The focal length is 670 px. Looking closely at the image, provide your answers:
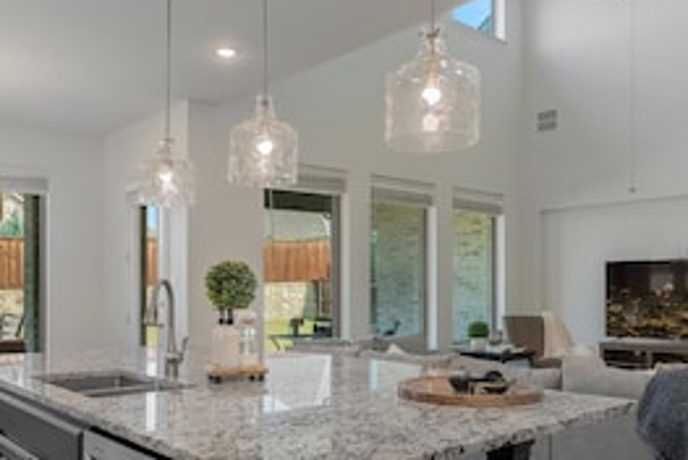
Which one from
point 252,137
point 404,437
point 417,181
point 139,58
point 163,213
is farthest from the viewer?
point 417,181

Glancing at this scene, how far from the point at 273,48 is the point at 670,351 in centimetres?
542

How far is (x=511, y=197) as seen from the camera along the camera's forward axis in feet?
29.3

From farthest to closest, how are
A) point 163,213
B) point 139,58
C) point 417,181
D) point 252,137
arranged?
point 417,181 > point 163,213 > point 139,58 > point 252,137

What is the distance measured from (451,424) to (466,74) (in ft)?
4.86

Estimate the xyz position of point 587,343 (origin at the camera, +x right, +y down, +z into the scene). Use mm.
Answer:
(2900, 1408, 8274)

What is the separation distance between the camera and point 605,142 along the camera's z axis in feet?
27.1

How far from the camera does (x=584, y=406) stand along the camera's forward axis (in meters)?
1.92

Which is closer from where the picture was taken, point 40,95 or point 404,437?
point 404,437

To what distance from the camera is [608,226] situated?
8.26 m

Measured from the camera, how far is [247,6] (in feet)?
12.3

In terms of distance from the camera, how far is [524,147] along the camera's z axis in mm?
9059

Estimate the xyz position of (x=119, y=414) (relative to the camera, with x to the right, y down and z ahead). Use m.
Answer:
(-0.60, 0.49, 1.69)

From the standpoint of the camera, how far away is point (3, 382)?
2315mm

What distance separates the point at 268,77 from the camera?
487 cm

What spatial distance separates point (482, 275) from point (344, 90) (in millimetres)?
3134

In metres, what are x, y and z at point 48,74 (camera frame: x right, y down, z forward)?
(-2.15, -1.11, 4.75)

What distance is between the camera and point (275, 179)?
10.9ft

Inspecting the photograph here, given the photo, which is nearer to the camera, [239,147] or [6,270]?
[239,147]

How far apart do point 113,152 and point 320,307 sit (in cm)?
260

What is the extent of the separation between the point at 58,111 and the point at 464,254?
4.96 metres

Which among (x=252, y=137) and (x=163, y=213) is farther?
(x=163, y=213)

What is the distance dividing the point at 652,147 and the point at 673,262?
1331mm
